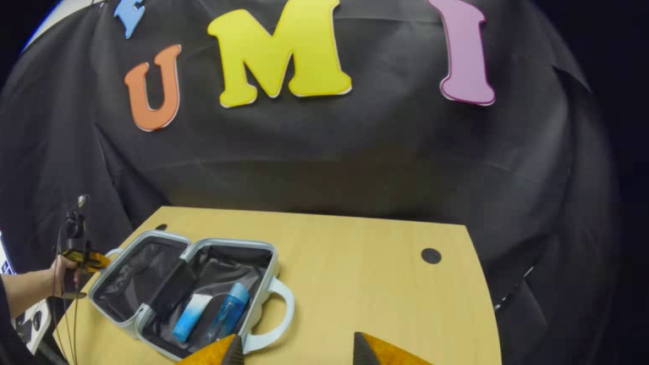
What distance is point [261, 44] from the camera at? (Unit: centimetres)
58.6

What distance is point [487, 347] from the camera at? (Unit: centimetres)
30.6

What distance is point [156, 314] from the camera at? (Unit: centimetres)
38.7

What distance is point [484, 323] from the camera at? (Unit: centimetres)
35.5

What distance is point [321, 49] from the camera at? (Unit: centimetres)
56.7

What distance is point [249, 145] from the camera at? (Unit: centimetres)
71.0

